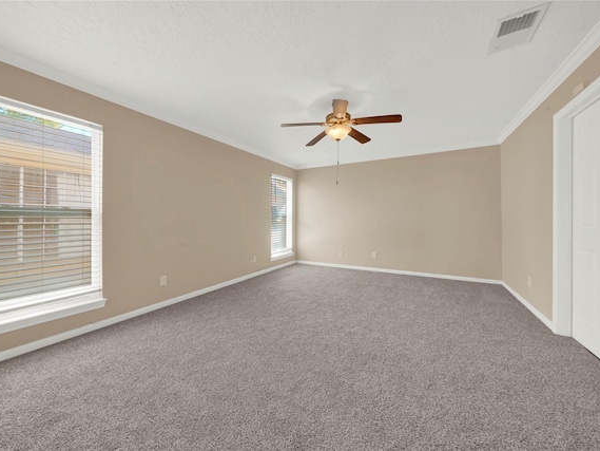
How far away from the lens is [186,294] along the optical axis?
3.36 meters

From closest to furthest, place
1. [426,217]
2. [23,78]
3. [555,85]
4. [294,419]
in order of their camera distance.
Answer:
[294,419]
[23,78]
[555,85]
[426,217]

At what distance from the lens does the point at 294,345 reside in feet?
7.14

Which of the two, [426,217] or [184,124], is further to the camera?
[426,217]

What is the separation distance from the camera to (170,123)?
313cm

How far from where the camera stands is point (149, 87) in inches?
95.1

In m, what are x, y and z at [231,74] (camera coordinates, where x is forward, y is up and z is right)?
(2.21, 1.41, -0.65)

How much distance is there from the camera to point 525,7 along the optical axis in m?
1.58

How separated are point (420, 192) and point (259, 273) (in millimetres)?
3575

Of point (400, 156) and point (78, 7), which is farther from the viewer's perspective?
point (400, 156)

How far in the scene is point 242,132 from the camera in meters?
3.71

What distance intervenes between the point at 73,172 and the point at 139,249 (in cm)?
102

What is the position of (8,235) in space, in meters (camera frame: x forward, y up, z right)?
(1.91, -0.08, -2.47)

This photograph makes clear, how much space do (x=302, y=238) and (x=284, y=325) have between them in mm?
3568

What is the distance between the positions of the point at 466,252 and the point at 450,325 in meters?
2.41

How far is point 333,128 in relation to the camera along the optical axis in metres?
2.66

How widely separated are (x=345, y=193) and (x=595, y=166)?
3.71m

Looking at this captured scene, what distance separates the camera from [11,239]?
192cm

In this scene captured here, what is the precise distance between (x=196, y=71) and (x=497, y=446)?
3311 millimetres

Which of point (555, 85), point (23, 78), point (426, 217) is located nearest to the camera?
point (23, 78)

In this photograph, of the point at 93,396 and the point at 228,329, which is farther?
the point at 228,329

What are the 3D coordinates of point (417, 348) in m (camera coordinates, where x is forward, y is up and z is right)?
(2.18, -1.09, 1.03)

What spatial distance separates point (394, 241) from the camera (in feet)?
16.6
